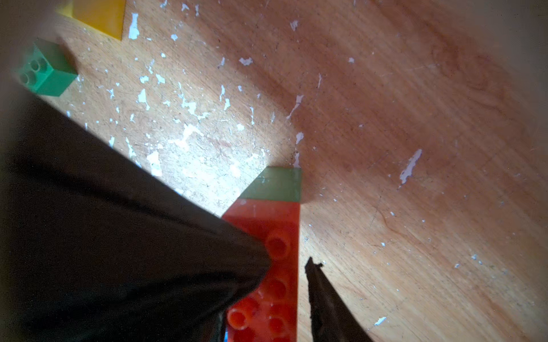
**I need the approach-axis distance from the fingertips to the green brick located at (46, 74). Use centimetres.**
Roughly 11.3 cm.

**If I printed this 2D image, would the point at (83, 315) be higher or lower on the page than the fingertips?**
In the 2D image, the point at (83, 315) appears lower than the fingertips.

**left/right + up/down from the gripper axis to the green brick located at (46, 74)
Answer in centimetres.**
Move the gripper 18.8 cm left and 8.2 cm up.

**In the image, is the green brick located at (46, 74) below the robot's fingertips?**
No.

